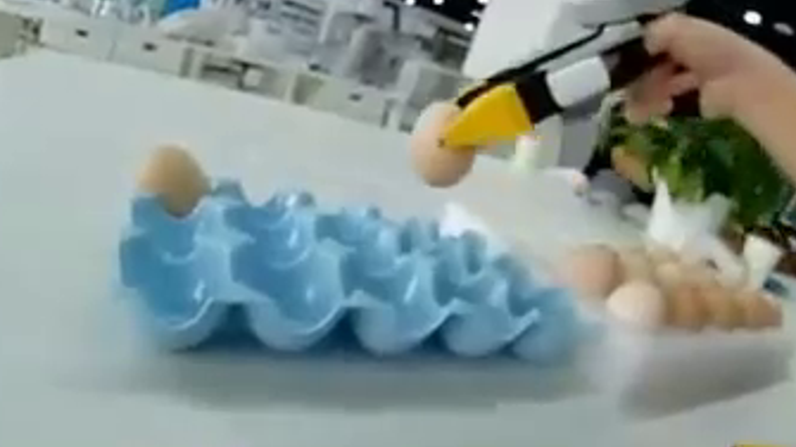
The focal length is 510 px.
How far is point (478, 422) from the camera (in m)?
0.20
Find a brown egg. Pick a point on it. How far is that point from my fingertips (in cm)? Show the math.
Where the fingertips would meet: at (465, 418), depth ≈ 12.4 cm
Brown egg: at (440, 165), depth ≈ 28.5 cm
Forward = object depth − fingertip depth = 28.5 − 12.4 = 16.1 cm
Right of the fingertips ≈ -1.7 cm
Down from the fingertips ≈ -8.3 cm
Straight-line distance = √(forward² + right² + down²) = √(16.1² + (-1.7)² + (-8.3)²) = 18.2 cm
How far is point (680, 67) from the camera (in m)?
0.30
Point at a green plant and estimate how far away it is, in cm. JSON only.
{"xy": [704, 158], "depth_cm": 78.7}
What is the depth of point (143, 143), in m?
0.40
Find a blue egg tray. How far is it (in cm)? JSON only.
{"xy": [281, 272], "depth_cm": 20.5}
